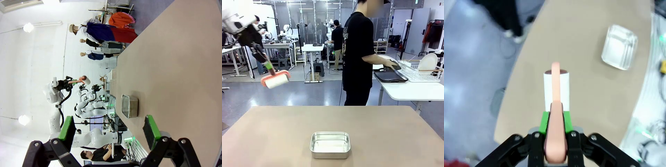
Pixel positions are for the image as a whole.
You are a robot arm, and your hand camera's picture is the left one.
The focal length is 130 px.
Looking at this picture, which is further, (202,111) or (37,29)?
(37,29)

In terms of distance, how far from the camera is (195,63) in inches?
10.61

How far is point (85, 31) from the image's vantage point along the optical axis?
224.8 cm

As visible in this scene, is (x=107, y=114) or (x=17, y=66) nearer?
(x=107, y=114)

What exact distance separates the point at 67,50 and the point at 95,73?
140.2 centimetres

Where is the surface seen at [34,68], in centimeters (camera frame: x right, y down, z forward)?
(-288.9, -61.6, 404.4)

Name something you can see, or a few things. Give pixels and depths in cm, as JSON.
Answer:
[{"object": "table", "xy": [180, 63], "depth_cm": 33.5}]

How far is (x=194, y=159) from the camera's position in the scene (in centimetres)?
6.6

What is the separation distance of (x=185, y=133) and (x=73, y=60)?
466.0 cm

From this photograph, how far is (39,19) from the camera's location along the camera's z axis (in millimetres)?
3931

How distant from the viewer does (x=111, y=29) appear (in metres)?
2.331

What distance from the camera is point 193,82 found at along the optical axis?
0.923 ft

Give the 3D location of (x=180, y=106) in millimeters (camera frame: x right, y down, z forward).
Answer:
(203, 63, 327)

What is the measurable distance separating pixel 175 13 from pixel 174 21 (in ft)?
0.096

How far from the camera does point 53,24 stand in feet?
14.099

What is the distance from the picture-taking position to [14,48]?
380.0 centimetres

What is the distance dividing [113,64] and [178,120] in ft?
15.905

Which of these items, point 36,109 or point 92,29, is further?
point 36,109
